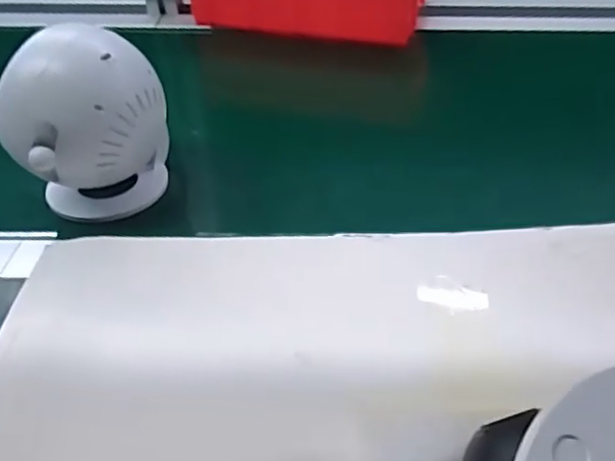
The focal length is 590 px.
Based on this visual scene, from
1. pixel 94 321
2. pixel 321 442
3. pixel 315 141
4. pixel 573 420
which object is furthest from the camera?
pixel 315 141

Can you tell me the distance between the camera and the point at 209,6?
72.1 cm

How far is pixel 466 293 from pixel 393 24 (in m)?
0.401

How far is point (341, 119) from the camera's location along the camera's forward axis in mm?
909

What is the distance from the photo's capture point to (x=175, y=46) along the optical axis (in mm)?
833

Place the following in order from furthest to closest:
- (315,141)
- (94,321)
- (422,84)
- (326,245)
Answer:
(315,141) > (422,84) > (326,245) > (94,321)

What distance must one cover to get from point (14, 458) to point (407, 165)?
71.1 cm

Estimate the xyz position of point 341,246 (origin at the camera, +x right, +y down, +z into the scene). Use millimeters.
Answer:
(25, 12, 428)

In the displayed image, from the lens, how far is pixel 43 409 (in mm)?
344

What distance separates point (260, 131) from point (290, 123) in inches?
1.96

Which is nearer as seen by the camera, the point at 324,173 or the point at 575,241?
the point at 575,241

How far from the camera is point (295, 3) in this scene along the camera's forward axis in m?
0.685

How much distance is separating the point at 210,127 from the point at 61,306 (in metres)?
0.562

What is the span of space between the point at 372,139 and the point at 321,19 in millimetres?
261

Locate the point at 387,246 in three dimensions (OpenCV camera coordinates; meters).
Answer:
(0.058, 0.012, 0.424)

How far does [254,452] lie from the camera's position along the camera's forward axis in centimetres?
33.2

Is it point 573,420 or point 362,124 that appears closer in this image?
point 573,420

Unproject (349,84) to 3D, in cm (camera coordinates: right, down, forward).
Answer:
(6.3, -21.3, 87.0)

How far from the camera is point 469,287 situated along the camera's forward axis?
390mm

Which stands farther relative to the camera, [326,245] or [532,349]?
[326,245]

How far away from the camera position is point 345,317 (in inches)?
15.29

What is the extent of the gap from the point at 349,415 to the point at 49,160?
0.261 m

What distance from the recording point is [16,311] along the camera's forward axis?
391 millimetres
